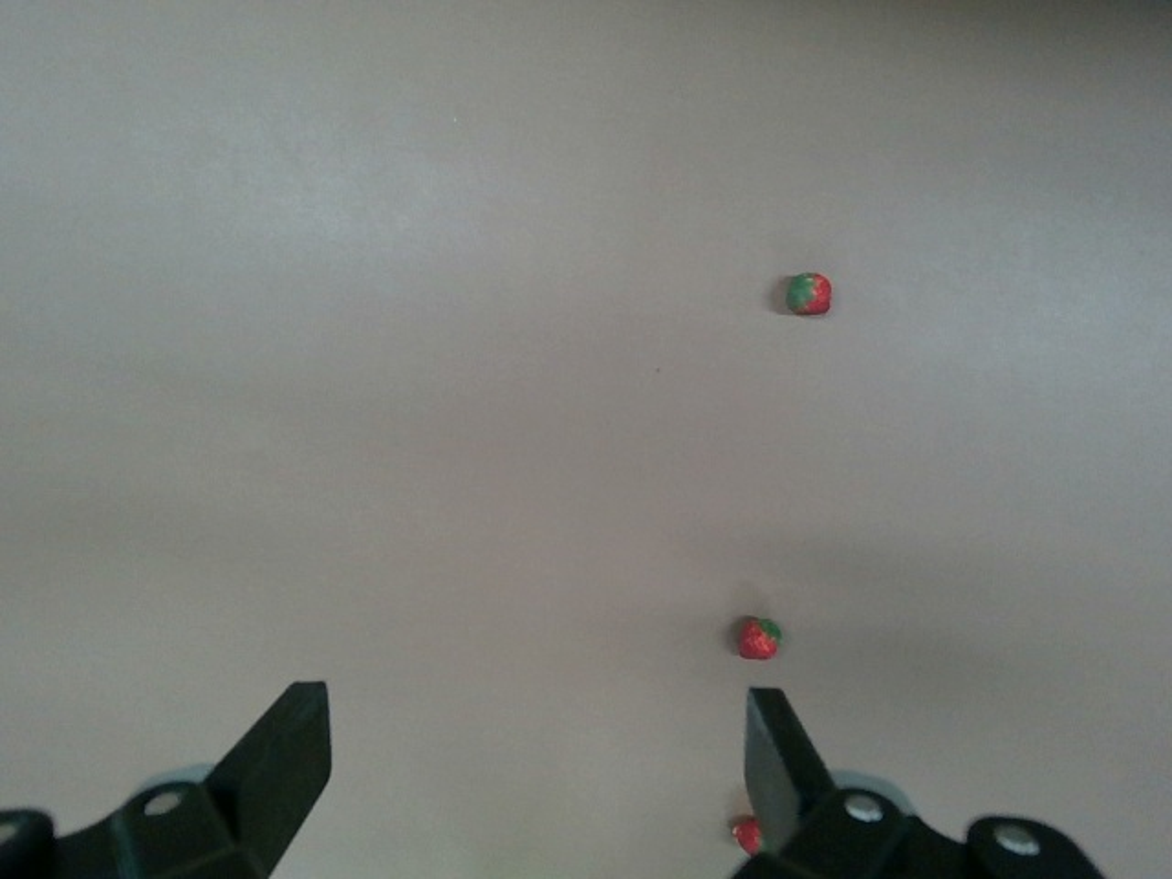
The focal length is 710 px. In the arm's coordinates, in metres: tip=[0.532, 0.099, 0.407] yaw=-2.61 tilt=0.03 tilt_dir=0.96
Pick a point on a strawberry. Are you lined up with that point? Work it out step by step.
Strawberry: at (759, 640)
Spot straight below the gripper: (587, 450)
Error right in the picture ≈ 0.138 m
Error up in the picture ≈ -0.154 m
Picture right, in the arm's axes = (cos(yaw), sin(yaw)) = (cos(-2.61), sin(-2.61)) = (-0.862, -0.507)
Picture up, in the arm's axes = (-sin(yaw), cos(yaw)) = (0.507, -0.862)
Move = error right × picture right + error up × picture up = 0.138 × (-0.862, -0.507) + (-0.154) × (0.507, -0.862) = (-0.197, 0.063) m
Target = tip + move = (0.532, 0.099) + (-0.197, 0.063) = (0.335, 0.162) m
Length of the move = √((-0.197)² + 0.063²) = 0.207 m
Lined up (within 0.02 m)? 0.207 ≥ 0.02, so no
